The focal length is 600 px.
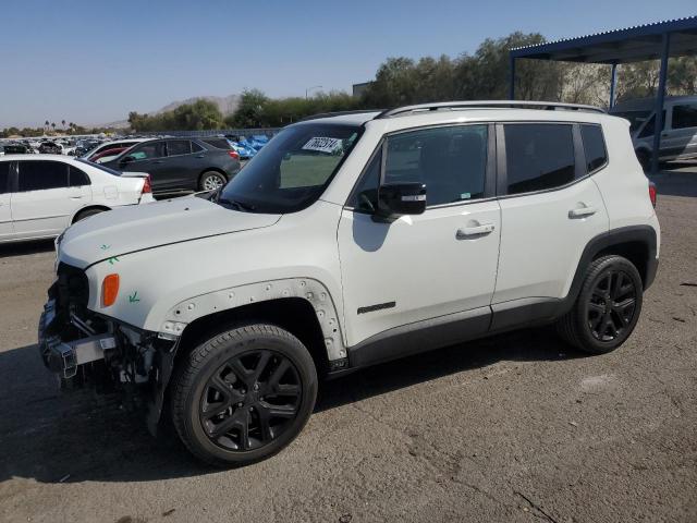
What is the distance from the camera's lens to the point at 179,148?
51.0 feet

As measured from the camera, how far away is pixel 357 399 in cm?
407

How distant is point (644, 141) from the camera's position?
1814 cm

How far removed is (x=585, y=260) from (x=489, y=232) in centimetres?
97

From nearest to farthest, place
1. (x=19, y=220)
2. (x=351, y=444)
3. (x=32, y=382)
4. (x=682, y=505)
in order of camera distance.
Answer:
(x=682, y=505)
(x=351, y=444)
(x=32, y=382)
(x=19, y=220)

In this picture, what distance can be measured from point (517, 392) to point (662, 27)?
18.1 metres

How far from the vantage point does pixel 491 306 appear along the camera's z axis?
3988mm

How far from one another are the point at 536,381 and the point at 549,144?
66.2 inches

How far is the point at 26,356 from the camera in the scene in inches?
192

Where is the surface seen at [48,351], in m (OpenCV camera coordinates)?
(-1.58, 0.47, 3.18)

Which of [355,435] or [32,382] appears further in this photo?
[32,382]

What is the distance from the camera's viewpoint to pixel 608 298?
15.0 feet

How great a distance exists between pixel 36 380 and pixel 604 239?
14.1 feet

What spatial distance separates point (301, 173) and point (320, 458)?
178 centimetres

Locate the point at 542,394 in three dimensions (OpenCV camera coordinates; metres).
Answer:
(1.30, 0.90, 4.04)

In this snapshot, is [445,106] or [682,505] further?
[445,106]

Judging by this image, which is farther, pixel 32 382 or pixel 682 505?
pixel 32 382

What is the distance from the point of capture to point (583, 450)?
3.35 m

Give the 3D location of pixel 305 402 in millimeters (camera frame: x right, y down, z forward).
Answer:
(-241, 791, 3375)

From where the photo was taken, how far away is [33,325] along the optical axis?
5.71m

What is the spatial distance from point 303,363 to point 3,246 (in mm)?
8971

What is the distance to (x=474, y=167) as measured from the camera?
3924 millimetres

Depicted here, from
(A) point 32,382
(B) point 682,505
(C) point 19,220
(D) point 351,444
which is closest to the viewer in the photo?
(B) point 682,505
